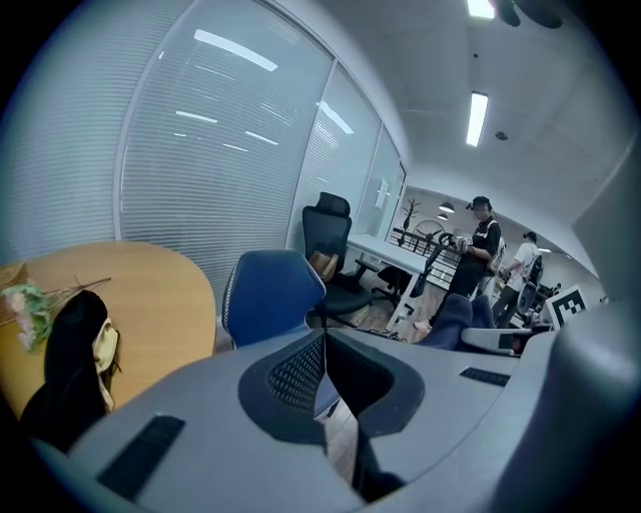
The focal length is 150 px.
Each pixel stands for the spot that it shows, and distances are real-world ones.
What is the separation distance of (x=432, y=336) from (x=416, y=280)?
1.24 meters

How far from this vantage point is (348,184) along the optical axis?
5.033 feet

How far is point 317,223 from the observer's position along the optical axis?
121.8 centimetres

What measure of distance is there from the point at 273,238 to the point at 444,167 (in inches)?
155.47

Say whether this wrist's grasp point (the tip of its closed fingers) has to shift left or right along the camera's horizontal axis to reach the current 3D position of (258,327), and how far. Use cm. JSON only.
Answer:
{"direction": "left", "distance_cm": 26.4}

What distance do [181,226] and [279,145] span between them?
2.475ft

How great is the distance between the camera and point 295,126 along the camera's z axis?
83.5 cm

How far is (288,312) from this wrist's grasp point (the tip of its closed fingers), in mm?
606

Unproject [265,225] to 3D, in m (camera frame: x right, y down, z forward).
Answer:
(-0.391, -0.210, 1.021)

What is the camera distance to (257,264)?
0.53 metres

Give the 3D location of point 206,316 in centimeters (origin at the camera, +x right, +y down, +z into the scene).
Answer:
(-26.8, 14.2, 29.0)

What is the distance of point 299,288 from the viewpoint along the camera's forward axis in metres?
0.66

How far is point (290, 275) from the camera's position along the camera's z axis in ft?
2.06

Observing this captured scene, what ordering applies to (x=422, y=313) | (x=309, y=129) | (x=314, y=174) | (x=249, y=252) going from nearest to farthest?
(x=249, y=252) → (x=309, y=129) → (x=314, y=174) → (x=422, y=313)

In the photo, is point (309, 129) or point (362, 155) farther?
point (362, 155)

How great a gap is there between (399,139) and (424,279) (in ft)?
7.64

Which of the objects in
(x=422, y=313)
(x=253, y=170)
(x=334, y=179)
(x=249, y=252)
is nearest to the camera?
(x=249, y=252)

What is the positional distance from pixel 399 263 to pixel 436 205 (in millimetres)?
3583

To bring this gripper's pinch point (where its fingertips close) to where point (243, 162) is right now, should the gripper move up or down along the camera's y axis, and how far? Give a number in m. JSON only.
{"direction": "up", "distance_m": 0.582}

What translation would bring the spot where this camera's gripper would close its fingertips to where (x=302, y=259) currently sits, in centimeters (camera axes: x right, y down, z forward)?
(-9.1, -3.8, 56.9)

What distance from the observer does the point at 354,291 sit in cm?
119.1

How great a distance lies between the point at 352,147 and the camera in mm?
1334

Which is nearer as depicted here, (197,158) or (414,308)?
(197,158)

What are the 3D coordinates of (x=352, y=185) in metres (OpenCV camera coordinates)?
(0.346, -0.786, 1.593)

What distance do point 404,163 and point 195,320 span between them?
3691 millimetres

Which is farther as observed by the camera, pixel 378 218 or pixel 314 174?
pixel 378 218

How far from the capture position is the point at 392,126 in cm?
172.9
